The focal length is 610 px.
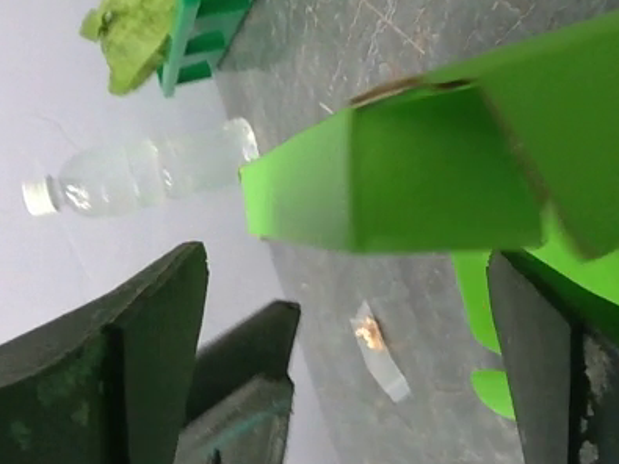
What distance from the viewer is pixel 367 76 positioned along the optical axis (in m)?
0.285

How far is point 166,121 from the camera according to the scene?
2.506 ft

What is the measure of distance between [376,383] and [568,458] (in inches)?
13.45

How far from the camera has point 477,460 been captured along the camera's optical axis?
0.995 feet

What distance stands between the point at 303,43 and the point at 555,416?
0.987ft

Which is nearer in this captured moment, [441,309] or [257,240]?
[441,309]

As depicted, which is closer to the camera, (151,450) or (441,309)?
(151,450)

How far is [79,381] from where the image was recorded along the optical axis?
0.086 meters

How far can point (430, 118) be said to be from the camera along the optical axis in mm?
79

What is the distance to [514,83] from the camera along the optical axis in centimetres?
6.2

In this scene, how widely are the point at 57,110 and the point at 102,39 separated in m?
0.268

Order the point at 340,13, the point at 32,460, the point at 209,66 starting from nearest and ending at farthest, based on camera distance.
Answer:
the point at 32,460 < the point at 340,13 < the point at 209,66

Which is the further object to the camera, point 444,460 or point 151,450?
point 444,460

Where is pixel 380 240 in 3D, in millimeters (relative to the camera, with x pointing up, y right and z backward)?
(-1, 10, -83)

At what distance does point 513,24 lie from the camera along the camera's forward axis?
6.79 inches

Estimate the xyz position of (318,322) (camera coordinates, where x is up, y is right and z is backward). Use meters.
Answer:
(-0.079, 0.009, -0.554)

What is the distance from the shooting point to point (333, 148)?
3.50 inches

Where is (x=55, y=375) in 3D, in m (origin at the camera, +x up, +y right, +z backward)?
(-0.018, -0.032, -0.081)

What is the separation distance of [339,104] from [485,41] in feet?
0.499

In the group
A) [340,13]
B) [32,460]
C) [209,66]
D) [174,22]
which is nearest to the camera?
[32,460]

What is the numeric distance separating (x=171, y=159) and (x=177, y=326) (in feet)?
1.511

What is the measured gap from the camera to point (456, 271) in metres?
0.249

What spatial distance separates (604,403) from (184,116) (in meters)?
0.732
